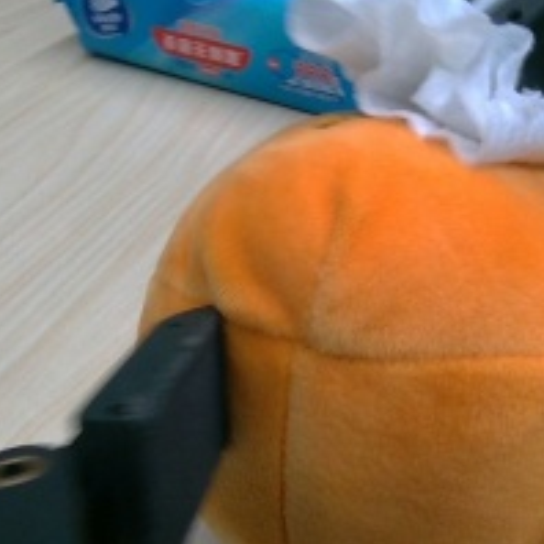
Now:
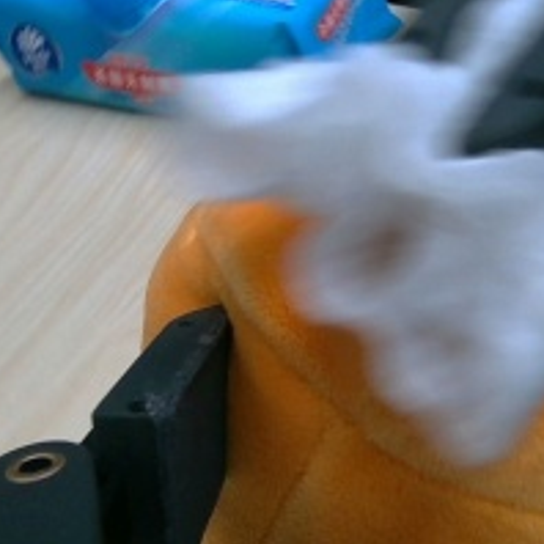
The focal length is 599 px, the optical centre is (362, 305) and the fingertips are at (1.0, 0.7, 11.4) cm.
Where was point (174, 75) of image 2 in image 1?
[245, 49]
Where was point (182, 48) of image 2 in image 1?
[258, 21]
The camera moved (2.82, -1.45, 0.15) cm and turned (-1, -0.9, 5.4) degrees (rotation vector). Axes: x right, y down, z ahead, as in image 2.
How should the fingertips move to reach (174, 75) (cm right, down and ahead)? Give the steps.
Match in image 1: (245, 49)
Lens distortion: small
With the camera's turn undone = (245, 49) rotated by (1, 0.9, -5.4) degrees = (230, 49)
Disparity in x = 230 - 174 = 56 px
Pixels from centre = 230 - 362 = -132 px
Depth = (focal length * move right - pixels from centre * move ahead) / disparity = (599 * 2.82 - (-132) * 0.15) / 56 = (1689.18 - (-19.8)) / 56 = 1708.98 / 56 = 30.5 cm
Right of the camera: about -9.7 cm
Down from the camera: about -11.8 cm
Offset = (right, down, depth) - fingertips = (-9.7, -11.8, 30.5) - (1.0, 0.7, 11.4) = (-10.7, -12.5, 19.1) cm
Would the fingertips close on that exact spot? no
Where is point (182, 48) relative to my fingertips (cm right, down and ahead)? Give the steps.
Match in image 1: (258, 21)
Lens distortion: small
With the camera's turn undone = (258, 21) rotated by (1, 0.9, -5.4) degrees = (240, 20)
Disparity in x = 240 - 182 = 58 px
Pixels from centre = 240 - 362 = -122 px
Depth = (focal length * move right - pixels from centre * move ahead) / disparity = (599 * 2.82 - (-122) * 0.15) / 58 = (1689.18 - (-18.3)) / 58 = 1707.48 / 58 = 29.4 cm
Right of the camera = (x - centre x) * depth / focal length = (182 - 362) * 29.4 / 599 = -8.8 cm
Down from the camera = (y - centre y) * depth / focal length = (48 - 305) * 29.4 / 599 = -12.6 cm
Offset = (right, down, depth) - fingertips = (-8.8, -12.6, 29.4) - (1.0, 0.7, 11.4) = (-9.8, -13.3, 18.0) cm
Would the fingertips close on that exact spot? no
